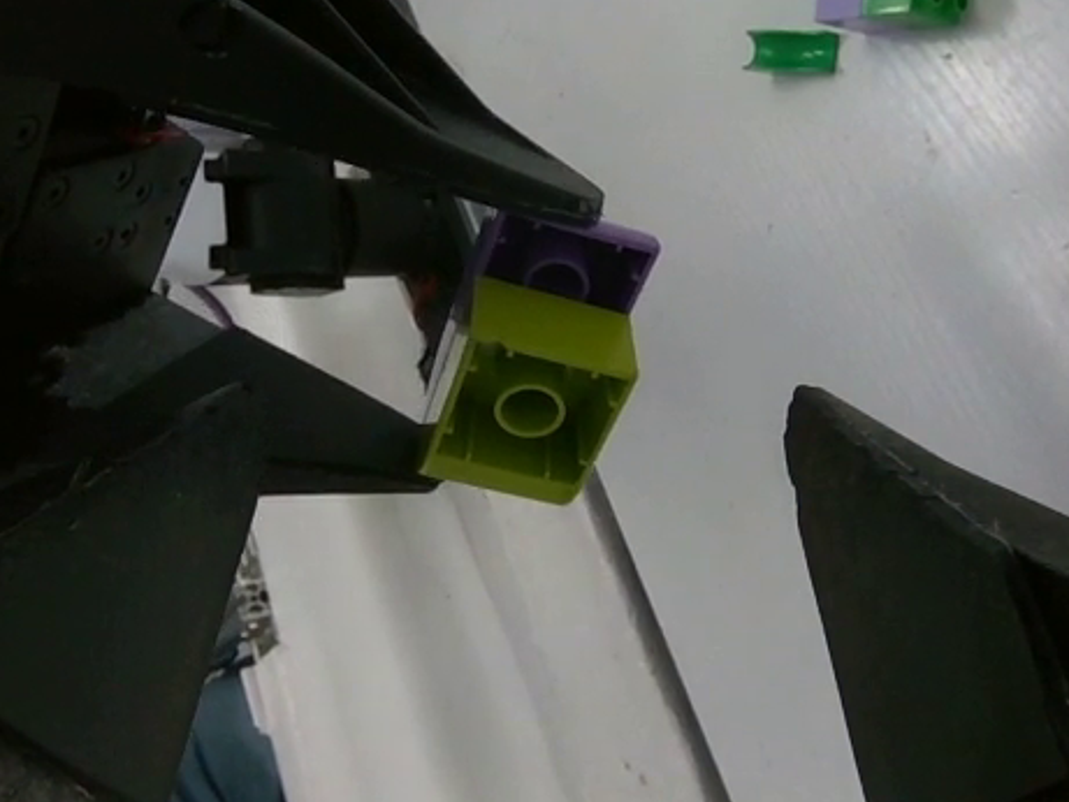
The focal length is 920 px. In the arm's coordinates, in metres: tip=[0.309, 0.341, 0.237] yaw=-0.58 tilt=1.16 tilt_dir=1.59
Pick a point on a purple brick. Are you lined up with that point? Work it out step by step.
Purple brick: at (576, 260)
Going straight down, the gripper lands at: (638, 391)
Offset right in the picture ≈ -0.013 m
Offset up in the picture ≈ 0.024 m
Picture right, in the arm's axes = (cos(yaw), sin(yaw)) = (cos(-0.58), sin(-0.58)) = (0.836, -0.548)
Picture up, in the arm's axes = (-sin(yaw), cos(yaw)) = (0.548, 0.836)
Move = offset right × picture right + offset up × picture up = -0.013 × (0.836, -0.548) + 0.024 × (0.548, 0.836) = (0.002, 0.027) m
New position = tip + move = (0.309, 0.341) + (0.002, 0.027) = (0.311, 0.368) m
Distance to move = √(0.002² + 0.027²) = 0.027 m
Lined up (within 0.02 m)? 0.027 ≥ 0.02, so no
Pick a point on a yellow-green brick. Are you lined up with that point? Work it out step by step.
Yellow-green brick: at (534, 392)
Going straight down, the gripper lands at: (638, 391)
Offset right in the picture ≈ -0.024 m
Offset up in the picture ≈ -0.002 m
Picture right, in the arm's axes = (cos(yaw), sin(yaw)) = (cos(-0.58), sin(-0.58)) = (0.836, -0.548)
Picture up, in the arm's axes = (-sin(yaw), cos(yaw)) = (0.548, 0.836)
Move = offset right × picture right + offset up × picture up = -0.024 × (0.836, -0.548) + (-0.002) × (0.548, 0.836) = (-0.021, 0.011) m
New position = tip + move = (0.309, 0.341) + (-0.021, 0.011) = (0.288, 0.352) m
Distance to move = √((-0.021)² + 0.011²) = 0.024 m
Lined up (within 0.02 m)? 0.024 ≥ 0.02, so no
